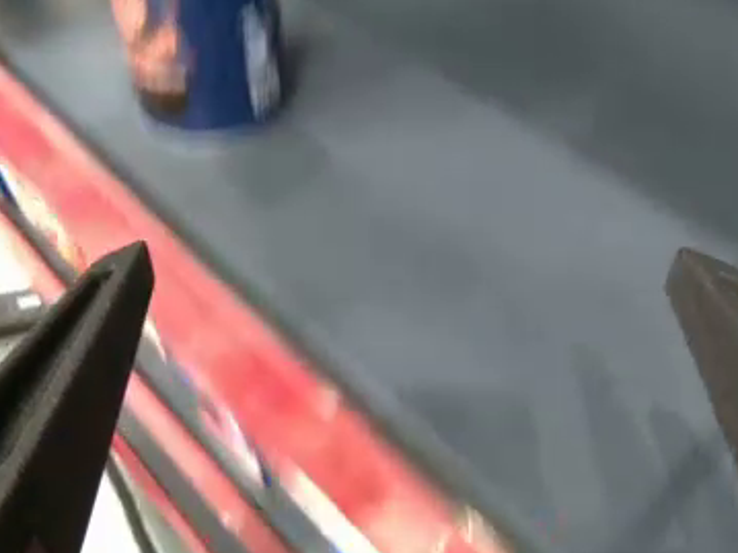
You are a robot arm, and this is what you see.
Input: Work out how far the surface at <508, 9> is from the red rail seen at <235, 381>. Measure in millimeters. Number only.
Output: 234
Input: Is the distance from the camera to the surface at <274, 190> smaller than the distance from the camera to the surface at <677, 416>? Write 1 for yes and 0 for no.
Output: 0
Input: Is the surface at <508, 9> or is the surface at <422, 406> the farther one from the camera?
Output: surface at <508, 9>
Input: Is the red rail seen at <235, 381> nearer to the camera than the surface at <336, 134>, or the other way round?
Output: red rail seen at <235, 381>
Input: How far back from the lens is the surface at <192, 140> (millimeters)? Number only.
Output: 282
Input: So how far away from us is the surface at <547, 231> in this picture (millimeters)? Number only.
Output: 253
